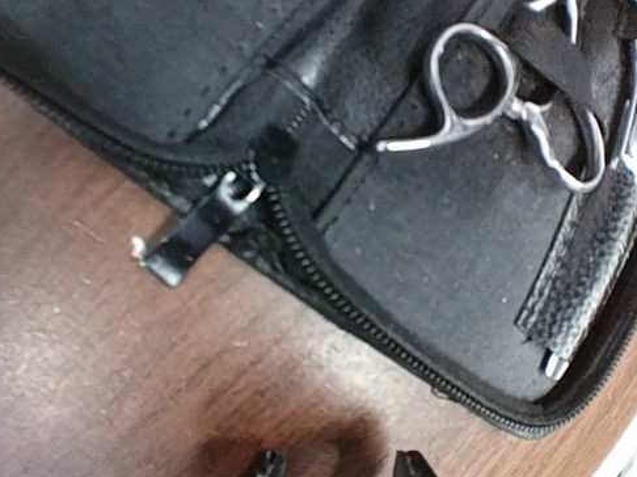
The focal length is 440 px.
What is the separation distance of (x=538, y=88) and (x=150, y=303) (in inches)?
4.20

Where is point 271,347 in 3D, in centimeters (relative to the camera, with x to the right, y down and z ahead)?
(-1.0, 2.4, 9.5)

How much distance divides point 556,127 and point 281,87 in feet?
0.237

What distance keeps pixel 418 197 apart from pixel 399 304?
0.078 ft

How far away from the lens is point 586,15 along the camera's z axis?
10.5cm

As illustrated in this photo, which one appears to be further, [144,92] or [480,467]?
[480,467]

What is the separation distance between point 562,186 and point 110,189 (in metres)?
0.110

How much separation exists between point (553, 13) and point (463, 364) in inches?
3.84

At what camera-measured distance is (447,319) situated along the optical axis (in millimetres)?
97

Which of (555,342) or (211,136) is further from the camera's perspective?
(555,342)

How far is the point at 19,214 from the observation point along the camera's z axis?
8.3cm

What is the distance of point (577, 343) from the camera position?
102 mm

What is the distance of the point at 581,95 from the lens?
0.326 feet

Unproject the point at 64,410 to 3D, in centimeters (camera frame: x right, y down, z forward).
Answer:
(-5.9, 3.9, 8.5)

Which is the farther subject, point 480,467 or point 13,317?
point 480,467

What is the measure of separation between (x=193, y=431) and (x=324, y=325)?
1.54 inches

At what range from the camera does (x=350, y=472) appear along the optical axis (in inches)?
3.92

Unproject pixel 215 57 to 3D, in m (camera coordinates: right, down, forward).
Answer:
(-0.020, -0.035, 0.080)

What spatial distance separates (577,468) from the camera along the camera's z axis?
11.7 cm

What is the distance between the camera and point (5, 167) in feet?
0.269

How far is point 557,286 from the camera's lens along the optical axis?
0.102m
